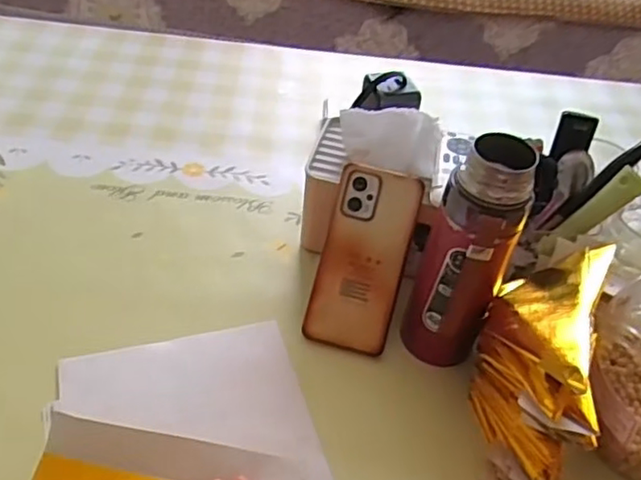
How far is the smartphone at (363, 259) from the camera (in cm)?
56.8
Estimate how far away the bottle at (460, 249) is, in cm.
49.8
